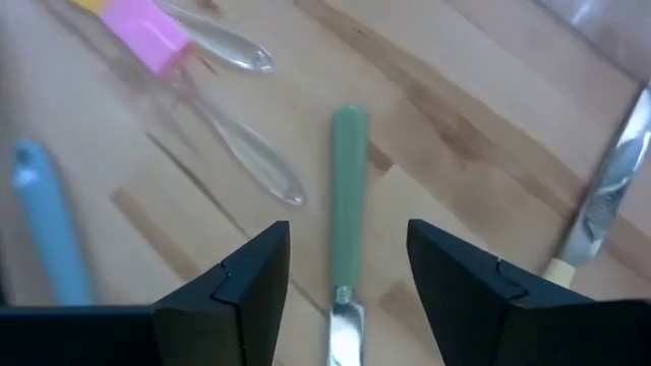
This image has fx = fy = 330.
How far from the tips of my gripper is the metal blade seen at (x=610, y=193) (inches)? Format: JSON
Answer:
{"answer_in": 5.8}
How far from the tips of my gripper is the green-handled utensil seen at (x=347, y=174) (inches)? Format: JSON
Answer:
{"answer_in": 2.9}
